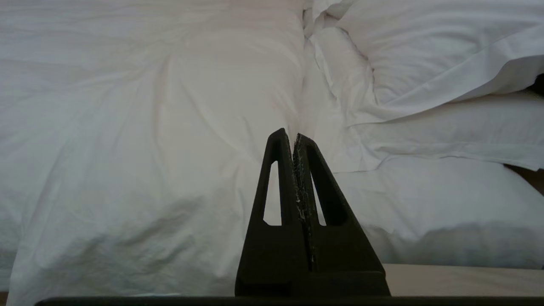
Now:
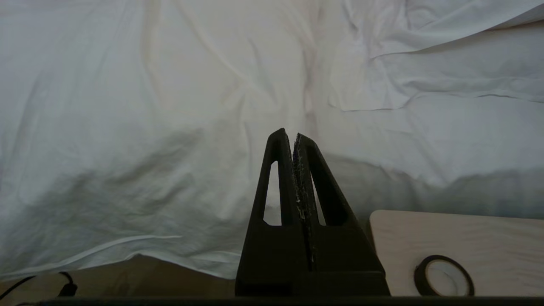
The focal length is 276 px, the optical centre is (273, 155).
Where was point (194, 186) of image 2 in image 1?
[194, 246]
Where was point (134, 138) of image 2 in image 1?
[143, 205]
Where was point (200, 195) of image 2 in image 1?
[200, 255]
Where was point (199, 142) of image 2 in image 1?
[199, 207]
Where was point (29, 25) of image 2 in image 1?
[54, 104]
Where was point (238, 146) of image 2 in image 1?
[233, 210]
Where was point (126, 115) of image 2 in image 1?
[137, 185]
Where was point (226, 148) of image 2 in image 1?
[223, 212]
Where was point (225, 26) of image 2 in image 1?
[222, 104]
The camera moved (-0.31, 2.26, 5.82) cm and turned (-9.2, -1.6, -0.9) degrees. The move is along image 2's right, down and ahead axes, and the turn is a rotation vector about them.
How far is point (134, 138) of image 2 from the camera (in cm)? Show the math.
Same point in image 1: (143, 205)
Lens distortion: small
With the camera's turn undone = (143, 205) rotated by (9.2, 1.6, 0.9) degrees = (154, 158)
Parallax in x = 154 - 134 = 20 px
Pixels from centre = 154 - 273 = -119 px
Depth = (focal length × move right - pixels from centre × move ahead) / parallax = (276 × (-0.31) - (-119) × 5.82) / 20 = (-85.56 - (-692.58)) / 20 = 607.02 / 20 = 30.4 cm
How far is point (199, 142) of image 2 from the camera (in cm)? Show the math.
Same point in image 1: (199, 207)
Lens distortion: small
With the camera's turn undone = (199, 207) rotated by (9.2, 1.6, 0.9) degrees = (208, 161)
Parallax in y = 161 - 142 = 19 px
Pixels from centre = 161 - 155 = 6 px
Depth = (focal length × move down - pixels from centre × move ahead) / parallax = (276 × 2.26 - 6 × 5.82) / 19 = (623.76 - 34.92) / 19 = 588.84 / 19 = 31.0 cm
